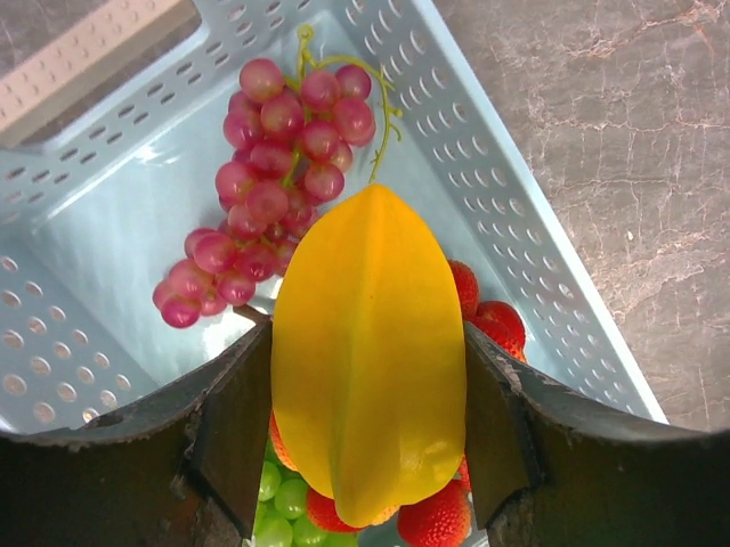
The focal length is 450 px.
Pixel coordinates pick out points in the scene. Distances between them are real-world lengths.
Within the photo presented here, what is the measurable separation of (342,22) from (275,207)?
99mm

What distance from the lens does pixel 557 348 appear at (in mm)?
251

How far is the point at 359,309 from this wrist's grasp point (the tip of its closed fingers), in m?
0.042

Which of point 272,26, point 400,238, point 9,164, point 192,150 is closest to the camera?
point 400,238

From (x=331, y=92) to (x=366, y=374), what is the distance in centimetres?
13.3

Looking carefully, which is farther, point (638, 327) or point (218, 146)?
point (638, 327)

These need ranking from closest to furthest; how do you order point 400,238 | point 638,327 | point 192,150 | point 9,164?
point 400,238
point 9,164
point 192,150
point 638,327

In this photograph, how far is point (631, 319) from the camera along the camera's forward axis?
0.282m

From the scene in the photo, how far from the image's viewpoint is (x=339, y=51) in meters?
0.218

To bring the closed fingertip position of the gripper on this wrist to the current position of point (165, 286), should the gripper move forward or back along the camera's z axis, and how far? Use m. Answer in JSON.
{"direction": "forward", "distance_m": 0.055}

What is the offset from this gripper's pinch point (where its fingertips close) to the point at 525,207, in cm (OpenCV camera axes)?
(6.3, -4.5, 2.7)

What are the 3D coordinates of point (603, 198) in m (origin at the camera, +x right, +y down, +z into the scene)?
(0.137, -0.044, 0.261)

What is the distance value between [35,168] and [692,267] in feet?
1.163

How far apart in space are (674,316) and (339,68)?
25.8 cm

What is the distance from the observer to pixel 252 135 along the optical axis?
7.56 inches

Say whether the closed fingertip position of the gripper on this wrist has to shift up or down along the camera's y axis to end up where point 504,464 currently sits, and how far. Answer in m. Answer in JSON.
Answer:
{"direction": "down", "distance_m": 0.021}

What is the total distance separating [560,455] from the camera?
0.066 m

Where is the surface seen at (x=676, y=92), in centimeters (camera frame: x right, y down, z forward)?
(17.7, -10.4, 25.5)

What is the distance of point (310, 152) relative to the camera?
194mm

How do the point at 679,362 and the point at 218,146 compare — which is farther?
the point at 679,362

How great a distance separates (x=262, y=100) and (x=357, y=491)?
6.30 inches

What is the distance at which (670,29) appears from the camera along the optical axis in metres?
0.246

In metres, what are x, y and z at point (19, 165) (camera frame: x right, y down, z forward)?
(-0.128, -0.039, 0.160)

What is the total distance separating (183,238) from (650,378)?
0.303 m

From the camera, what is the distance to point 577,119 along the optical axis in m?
0.249

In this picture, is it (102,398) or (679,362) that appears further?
(679,362)

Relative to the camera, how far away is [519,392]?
88 millimetres
